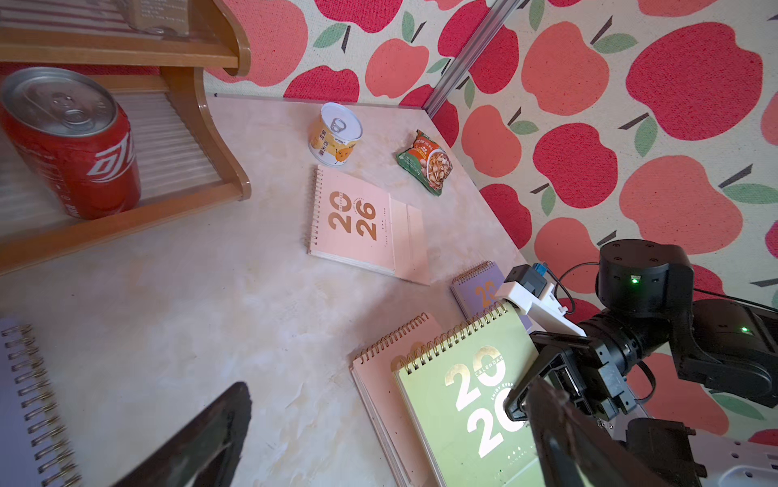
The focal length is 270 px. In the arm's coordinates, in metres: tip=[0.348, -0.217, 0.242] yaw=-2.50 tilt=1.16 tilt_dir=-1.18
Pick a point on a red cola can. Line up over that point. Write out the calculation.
Red cola can: pixel (63, 120)
Spot straight below the gripper: (261, 428)
Error right in the picture ≈ -0.187 m
Error up in the picture ≈ 0.152 m
Picture right, in the arm's axes = (cos(yaw), sin(yaw)) = (cos(-2.50), sin(-2.50)) = (-0.801, -0.598)
Picture up, in the arm's axes = (-sin(yaw), cos(yaw)) = (0.598, -0.801)
Move = error right * picture right + error up * picture up = -0.187 * (-0.801, -0.598) + 0.152 * (0.598, -0.801) = (0.241, -0.010) m
Target = tip + move = (0.348, -0.217) + (0.241, -0.010) = (0.589, -0.227) m
Distance to move = sqrt(0.241^2 + (-0.010)^2) = 0.241 m
Lined up before moving (within 0.02 m)? 0.241 >= 0.02, so no
